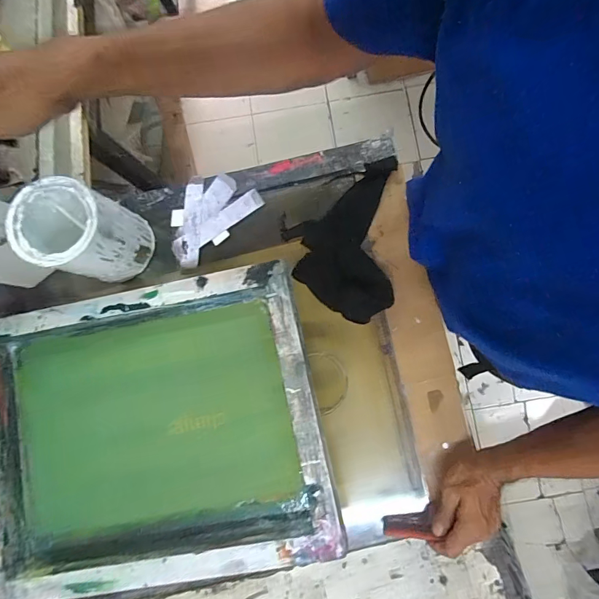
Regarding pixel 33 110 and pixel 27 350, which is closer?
pixel 33 110

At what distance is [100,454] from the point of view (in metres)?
0.58

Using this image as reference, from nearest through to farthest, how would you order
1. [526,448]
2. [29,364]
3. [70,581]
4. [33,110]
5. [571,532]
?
[33,110], [526,448], [70,581], [29,364], [571,532]

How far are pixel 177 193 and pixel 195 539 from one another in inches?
19.20

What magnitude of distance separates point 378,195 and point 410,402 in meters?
0.31

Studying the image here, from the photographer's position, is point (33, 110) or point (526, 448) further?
point (526, 448)

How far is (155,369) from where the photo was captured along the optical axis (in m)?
0.58

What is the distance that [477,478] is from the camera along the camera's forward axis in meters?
0.48

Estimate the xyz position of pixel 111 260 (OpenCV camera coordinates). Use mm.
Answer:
(-247, -54, 550)

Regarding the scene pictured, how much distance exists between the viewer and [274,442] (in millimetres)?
533

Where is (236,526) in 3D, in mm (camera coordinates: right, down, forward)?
(-76, 289, 535)

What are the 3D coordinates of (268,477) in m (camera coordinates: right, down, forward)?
(-0.035, 0.228, 0.531)

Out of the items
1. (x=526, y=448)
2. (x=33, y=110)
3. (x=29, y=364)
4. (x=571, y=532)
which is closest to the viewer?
(x=33, y=110)

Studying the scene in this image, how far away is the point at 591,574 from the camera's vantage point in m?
1.06

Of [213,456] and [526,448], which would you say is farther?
[213,456]

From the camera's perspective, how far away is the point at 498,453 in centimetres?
49.1

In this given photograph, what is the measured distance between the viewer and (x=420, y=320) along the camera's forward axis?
56.1cm

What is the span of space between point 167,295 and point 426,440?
41.0 centimetres

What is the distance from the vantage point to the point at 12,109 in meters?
0.28

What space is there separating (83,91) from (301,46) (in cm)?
18.8

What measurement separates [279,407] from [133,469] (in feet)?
0.72

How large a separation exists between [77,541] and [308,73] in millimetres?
647

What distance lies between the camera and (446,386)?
1.796 ft
